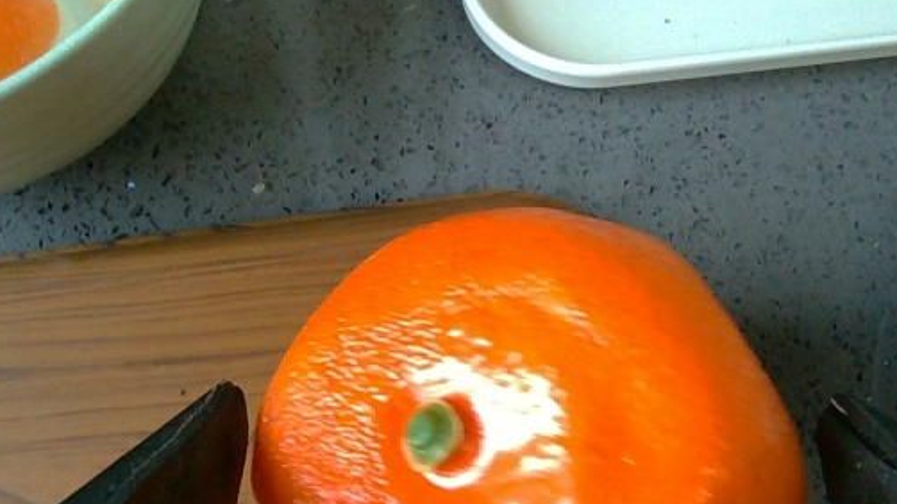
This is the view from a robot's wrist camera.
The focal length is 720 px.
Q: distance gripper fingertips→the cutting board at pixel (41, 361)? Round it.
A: 10 cm from the fingertips.
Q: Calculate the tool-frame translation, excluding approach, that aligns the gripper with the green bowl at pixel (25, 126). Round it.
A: You'd move 8 cm to the left and 3 cm up.
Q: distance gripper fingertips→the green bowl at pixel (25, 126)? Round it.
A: 10 cm from the fingertips.
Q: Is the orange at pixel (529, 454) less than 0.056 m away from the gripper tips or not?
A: yes
